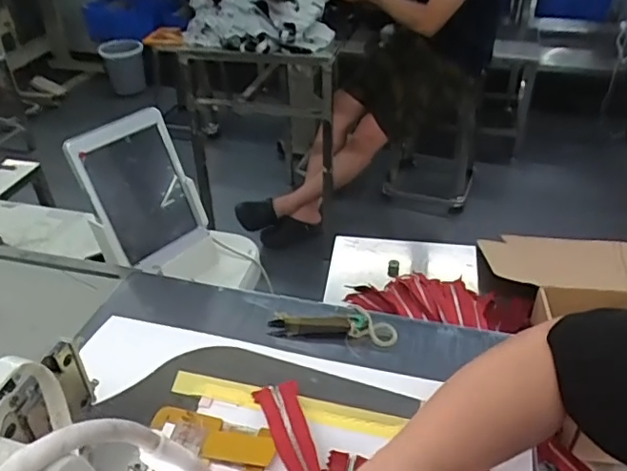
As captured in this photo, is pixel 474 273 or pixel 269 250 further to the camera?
pixel 269 250

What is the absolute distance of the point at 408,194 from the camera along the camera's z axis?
2.313 m

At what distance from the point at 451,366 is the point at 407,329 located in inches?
2.33

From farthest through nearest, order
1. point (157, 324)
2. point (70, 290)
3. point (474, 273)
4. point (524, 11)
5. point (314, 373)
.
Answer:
point (524, 11), point (474, 273), point (70, 290), point (157, 324), point (314, 373)

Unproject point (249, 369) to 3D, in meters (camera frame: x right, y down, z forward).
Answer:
(-0.064, 0.133, 0.543)

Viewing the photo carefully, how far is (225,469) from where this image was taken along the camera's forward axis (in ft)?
1.483

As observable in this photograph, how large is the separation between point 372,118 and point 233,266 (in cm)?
159.8

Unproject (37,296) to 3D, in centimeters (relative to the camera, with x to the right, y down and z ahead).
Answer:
(-33.5, 7.5, 66.5)

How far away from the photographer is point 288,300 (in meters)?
0.614

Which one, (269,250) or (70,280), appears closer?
(70,280)

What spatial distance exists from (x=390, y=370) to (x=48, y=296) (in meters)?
0.421

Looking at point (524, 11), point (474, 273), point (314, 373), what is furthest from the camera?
point (524, 11)

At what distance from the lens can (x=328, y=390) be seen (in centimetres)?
52.3

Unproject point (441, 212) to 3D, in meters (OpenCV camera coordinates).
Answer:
(0.533, -0.097, 2.279)

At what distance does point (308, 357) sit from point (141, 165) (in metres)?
0.406

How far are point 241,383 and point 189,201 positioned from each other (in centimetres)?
39.2

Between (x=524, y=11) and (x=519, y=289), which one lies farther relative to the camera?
(x=524, y=11)

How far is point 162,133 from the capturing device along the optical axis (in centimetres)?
80.8

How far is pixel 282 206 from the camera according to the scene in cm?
217.2

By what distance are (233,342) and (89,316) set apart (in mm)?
189

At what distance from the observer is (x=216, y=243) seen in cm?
88.2

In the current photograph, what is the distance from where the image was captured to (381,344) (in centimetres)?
56.3

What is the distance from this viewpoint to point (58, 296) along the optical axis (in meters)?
0.664
